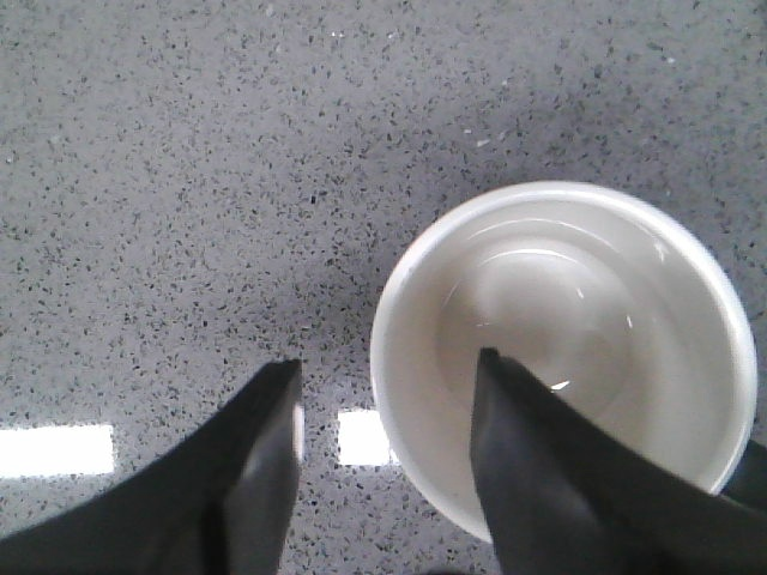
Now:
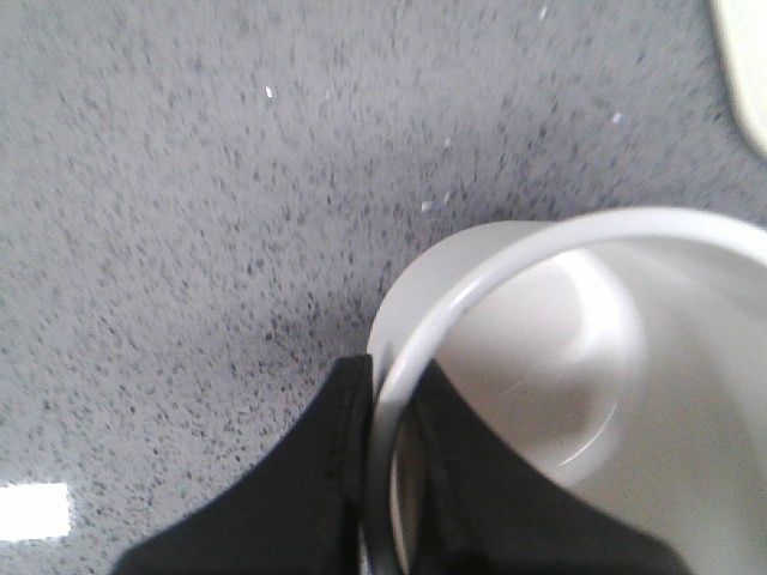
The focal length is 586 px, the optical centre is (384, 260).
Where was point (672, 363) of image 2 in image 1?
hidden
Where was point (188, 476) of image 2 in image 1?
hidden
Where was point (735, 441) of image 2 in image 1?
out of view
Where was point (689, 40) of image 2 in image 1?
out of view
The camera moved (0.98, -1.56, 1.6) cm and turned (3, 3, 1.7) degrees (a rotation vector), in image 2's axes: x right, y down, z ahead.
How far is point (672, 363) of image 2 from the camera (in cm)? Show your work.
In image 1: hidden, so can't triangulate
Depth ~ 16.7 cm
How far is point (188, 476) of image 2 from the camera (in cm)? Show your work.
In image 1: hidden, so can't triangulate
Depth ~ 23.5 cm
